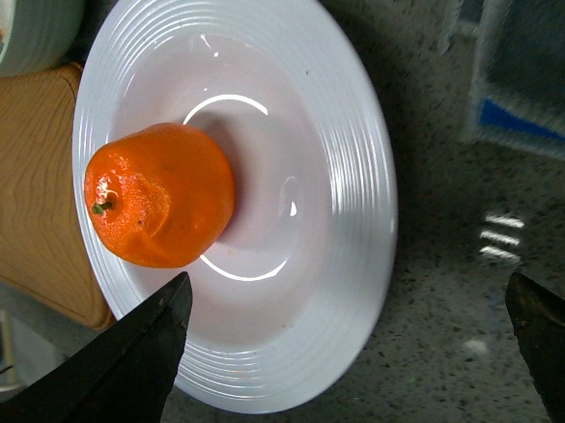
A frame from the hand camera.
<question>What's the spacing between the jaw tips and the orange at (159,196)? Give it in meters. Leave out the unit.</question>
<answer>0.103</answer>
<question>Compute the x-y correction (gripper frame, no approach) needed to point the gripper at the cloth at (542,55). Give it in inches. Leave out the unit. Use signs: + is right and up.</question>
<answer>[2.5, 1.9]</answer>
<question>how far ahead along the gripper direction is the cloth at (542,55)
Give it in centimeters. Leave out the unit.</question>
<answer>4.9</answer>
